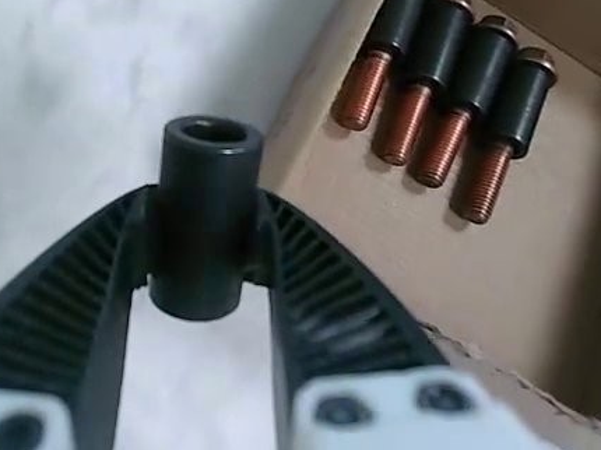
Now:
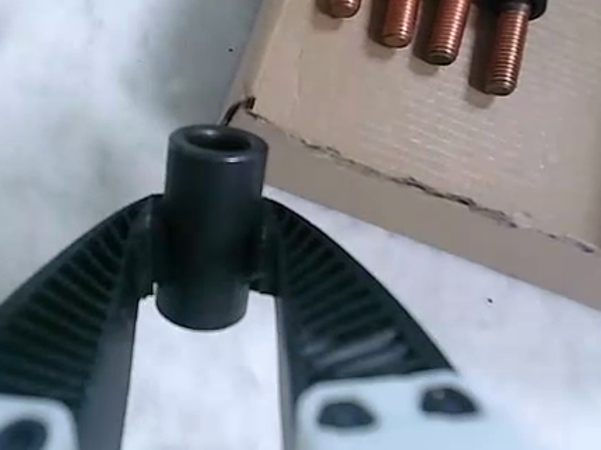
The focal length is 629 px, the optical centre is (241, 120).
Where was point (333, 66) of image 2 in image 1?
[336, 171]
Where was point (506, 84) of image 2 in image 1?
[481, 216]
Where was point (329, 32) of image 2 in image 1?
[337, 140]
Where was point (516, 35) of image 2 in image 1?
[497, 173]
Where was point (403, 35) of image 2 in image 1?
[400, 157]
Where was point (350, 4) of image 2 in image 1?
[360, 121]
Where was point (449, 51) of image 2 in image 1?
[437, 177]
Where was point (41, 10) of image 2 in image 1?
[92, 80]
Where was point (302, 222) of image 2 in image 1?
on the gripper
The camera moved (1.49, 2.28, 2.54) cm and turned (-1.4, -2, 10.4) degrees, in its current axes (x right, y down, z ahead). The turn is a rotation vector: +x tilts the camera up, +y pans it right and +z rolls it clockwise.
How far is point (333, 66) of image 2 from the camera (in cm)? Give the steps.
In image 1: (336, 171)
Lens distortion: small
Corrected for the turn = (336, 171) rotated by (1.4, 2, -10.4) degrees = (365, 136)
Disparity in y = 136 - 66 = 70 px
Pixels from centre = 136 - 120 = 16 px
Depth = (focal length * move down - pixels from centre * move ahead) / disparity = (629 * 2.28 - 16 * 2.54) / 70 = (1434.12 - 40.64) / 70 = 1393.48 / 70 = 19.9 cm
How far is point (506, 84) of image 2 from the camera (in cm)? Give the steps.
In image 1: (481, 216)
Lens distortion: small
Corrected for the turn = (481, 216) rotated by (1.4, 2, -10.4) degrees = (518, 154)
Disparity in y = 154 - 84 = 70 px
Pixels from centre = 154 - 120 = 34 px
Depth = (focal length * move down - pixels from centre * move ahead) / disparity = (629 * 2.28 - 34 * 2.54) / 70 = (1434.12 - 86.36) / 70 = 1347.76 / 70 = 19.3 cm
